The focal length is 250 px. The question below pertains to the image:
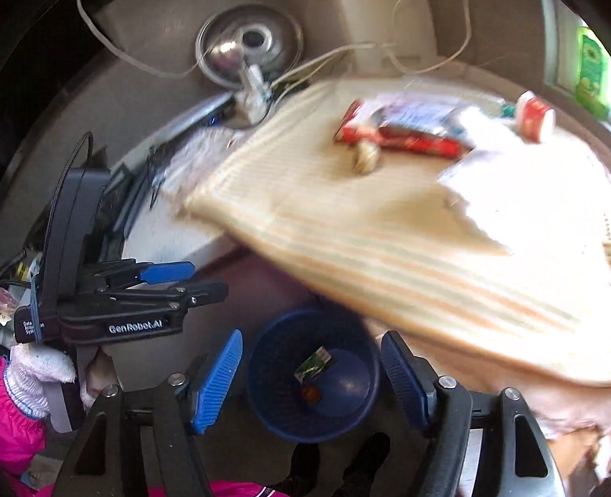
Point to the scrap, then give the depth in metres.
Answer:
(310, 392), 0.541 metres

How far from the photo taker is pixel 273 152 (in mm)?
310

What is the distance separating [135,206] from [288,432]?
1.551ft

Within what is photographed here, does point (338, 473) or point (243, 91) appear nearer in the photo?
point (243, 91)

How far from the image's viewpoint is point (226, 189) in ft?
0.922

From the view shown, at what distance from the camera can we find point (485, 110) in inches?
10.88

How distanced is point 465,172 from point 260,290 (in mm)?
337

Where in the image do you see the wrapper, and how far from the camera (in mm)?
(314,364), 559 mm

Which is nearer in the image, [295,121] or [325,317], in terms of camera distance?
[295,121]

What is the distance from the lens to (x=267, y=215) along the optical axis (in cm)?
24.0

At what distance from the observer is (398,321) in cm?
14.4

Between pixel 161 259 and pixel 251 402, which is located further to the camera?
pixel 251 402

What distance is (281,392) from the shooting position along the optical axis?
0.487 m

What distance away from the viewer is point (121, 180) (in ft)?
1.632

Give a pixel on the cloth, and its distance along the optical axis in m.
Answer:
(387, 248), 0.172 m

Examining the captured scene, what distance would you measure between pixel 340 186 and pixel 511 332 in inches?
7.62

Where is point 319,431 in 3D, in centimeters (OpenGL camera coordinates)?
(2.4, -31.5, -34.1)

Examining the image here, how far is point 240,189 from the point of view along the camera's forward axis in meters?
0.276

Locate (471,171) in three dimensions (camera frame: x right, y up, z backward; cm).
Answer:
(12.4, 6.0, -14.8)

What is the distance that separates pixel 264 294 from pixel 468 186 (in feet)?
1.135
